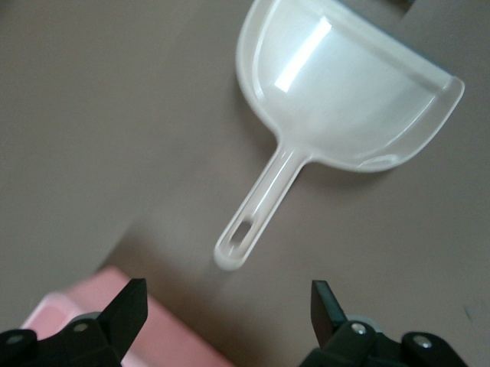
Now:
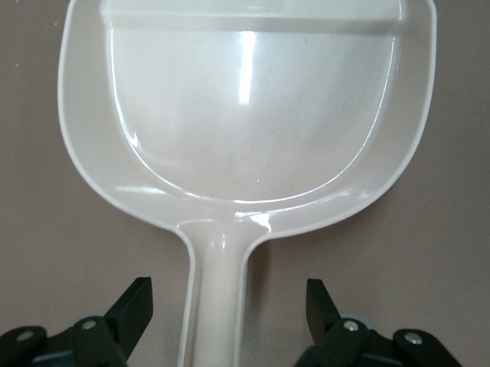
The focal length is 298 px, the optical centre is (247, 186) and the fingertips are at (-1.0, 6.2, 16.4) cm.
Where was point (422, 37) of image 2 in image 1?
[448, 104]
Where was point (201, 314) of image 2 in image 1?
[265, 181]
